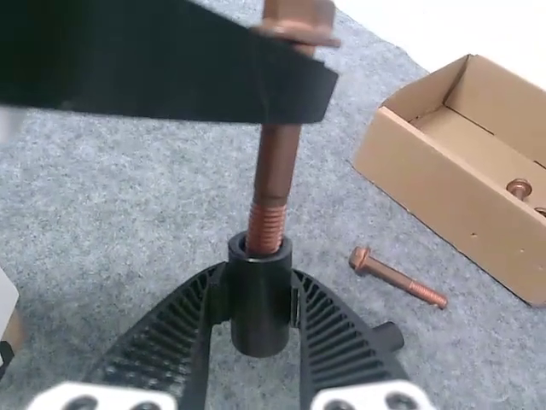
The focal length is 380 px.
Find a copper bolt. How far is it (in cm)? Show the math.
Location: (361, 260)
Edge pixels: (351, 253), (430, 303)
Span in pixels = √((430 - 351)² + (303 - 253)²) = 93 px
True span ≈ 6.7 cm
Depth = focal length × true span / span in pixels = 380 × 6.7 / 93 = 27.4 cm
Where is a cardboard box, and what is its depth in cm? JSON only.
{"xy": [452, 128], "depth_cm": 42.6}
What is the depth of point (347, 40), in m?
0.512
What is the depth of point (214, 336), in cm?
23.7
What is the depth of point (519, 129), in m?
0.414
